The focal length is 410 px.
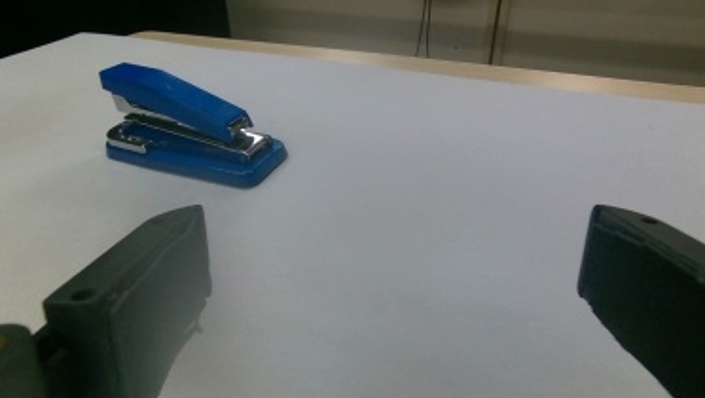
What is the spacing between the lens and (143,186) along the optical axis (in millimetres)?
269

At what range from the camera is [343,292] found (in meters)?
0.191

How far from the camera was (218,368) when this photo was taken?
16.5 cm

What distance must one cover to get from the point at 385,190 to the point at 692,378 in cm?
19.2

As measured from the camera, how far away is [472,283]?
0.191 meters

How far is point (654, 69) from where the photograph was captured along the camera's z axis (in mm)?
1257

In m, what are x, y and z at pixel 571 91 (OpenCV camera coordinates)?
(0.188, -0.092, 0.349)

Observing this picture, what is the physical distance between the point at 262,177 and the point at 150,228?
7.34 inches

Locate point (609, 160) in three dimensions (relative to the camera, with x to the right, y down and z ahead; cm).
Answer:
(16.7, -2.5, 26.5)

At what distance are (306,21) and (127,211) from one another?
1.467 meters

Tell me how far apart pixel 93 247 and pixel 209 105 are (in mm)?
108

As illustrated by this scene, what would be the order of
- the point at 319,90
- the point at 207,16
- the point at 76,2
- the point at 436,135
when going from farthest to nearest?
the point at 207,16, the point at 76,2, the point at 319,90, the point at 436,135

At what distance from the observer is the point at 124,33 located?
1.000 metres

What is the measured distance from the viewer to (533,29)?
132.2cm

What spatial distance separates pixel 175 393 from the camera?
158mm

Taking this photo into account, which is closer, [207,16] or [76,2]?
[76,2]

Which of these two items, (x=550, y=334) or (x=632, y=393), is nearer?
(x=632, y=393)

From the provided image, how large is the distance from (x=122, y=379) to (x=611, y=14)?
60.59 inches

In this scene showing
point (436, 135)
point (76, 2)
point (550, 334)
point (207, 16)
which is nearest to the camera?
point (550, 334)

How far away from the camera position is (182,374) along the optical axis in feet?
0.537

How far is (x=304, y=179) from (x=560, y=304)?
16.1cm

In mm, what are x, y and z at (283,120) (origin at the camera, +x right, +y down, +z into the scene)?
(-56, -64, 336)

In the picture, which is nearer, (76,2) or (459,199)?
(459,199)
